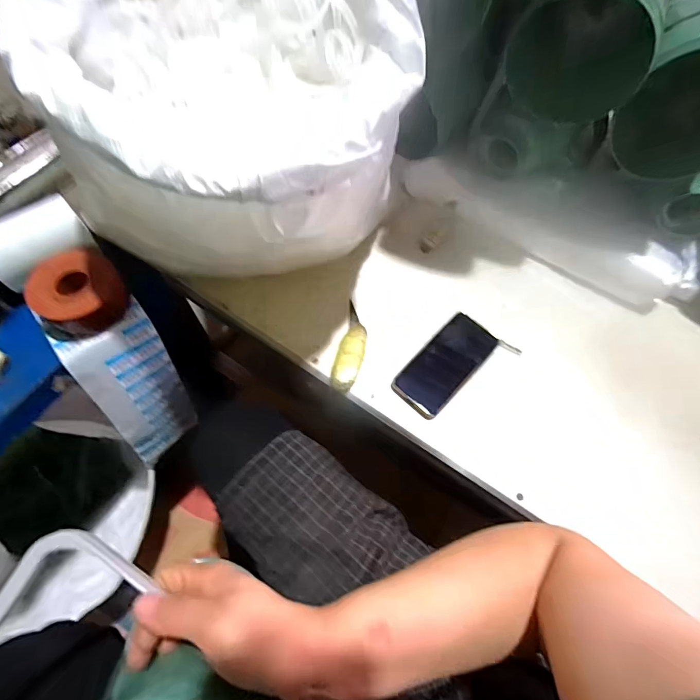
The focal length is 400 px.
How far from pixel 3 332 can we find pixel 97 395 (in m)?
0.127

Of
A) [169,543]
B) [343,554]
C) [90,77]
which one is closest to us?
[90,77]

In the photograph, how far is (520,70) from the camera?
23.14 inches

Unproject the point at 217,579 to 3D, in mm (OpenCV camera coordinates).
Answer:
(-89, 155, 269)

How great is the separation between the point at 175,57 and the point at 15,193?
1.063 feet

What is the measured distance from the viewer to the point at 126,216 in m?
0.449

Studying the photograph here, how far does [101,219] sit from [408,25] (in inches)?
15.72

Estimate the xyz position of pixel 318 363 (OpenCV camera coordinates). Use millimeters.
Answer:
(-45, 19, 570)

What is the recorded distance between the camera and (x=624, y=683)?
19.4 centimetres

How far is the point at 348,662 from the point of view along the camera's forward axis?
24.6cm

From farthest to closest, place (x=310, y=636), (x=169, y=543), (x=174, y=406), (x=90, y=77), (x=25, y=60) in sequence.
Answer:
(x=169, y=543)
(x=174, y=406)
(x=90, y=77)
(x=25, y=60)
(x=310, y=636)

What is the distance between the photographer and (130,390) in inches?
21.96

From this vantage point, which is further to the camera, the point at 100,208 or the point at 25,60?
the point at 100,208

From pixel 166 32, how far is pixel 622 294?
69.2cm

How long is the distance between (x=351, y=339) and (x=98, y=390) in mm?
343

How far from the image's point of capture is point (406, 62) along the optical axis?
0.359 meters

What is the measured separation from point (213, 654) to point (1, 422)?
39.3 centimetres

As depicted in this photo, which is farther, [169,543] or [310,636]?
[169,543]

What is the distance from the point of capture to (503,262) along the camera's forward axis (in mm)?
678

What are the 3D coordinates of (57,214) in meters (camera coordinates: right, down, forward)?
(-0.357, -0.165, 0.487)

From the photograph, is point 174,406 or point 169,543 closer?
point 174,406

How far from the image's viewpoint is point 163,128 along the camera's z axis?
0.321 m

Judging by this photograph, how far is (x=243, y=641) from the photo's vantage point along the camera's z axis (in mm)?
232
